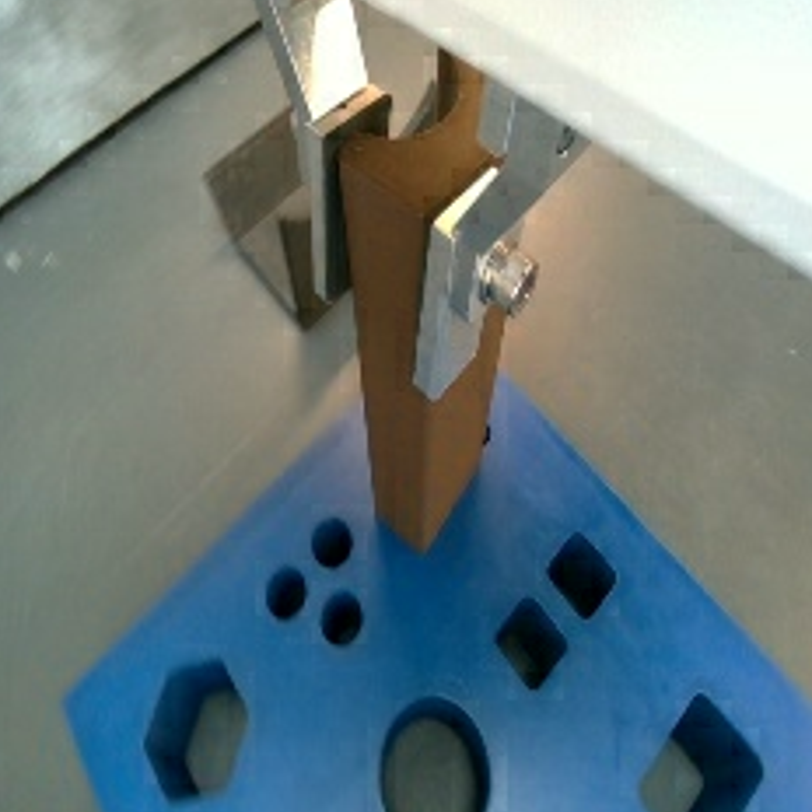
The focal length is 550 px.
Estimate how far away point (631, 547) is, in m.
0.239
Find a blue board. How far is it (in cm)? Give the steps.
Location: (547, 628)
Edge pixels: (138, 624), (733, 624)
Apparent size = 733 - 138 = 595 px
Actual size ≈ 25.3 cm
Depth = focal length × actual size / apparent size = 550 × 25.3 / 595 = 23.4 cm
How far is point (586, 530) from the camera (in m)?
0.243
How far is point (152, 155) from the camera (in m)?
0.438
